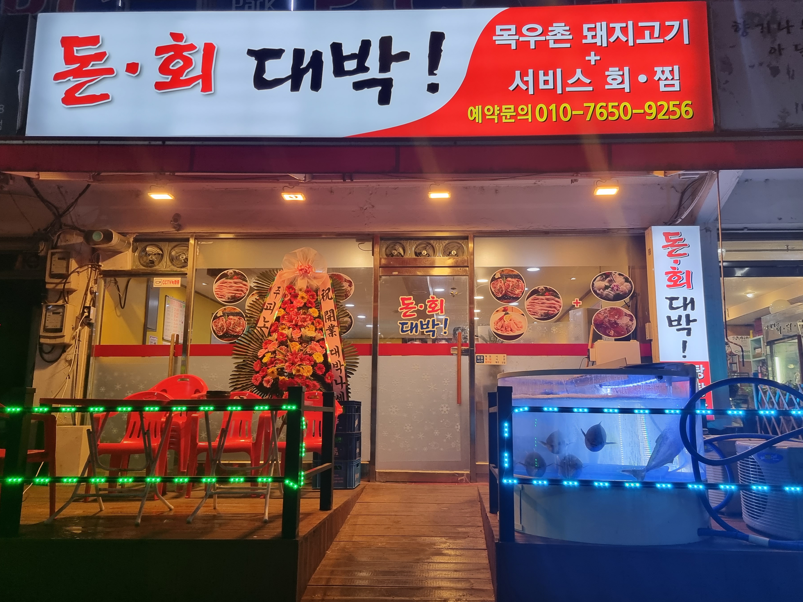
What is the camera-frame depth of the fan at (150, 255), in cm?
658.8
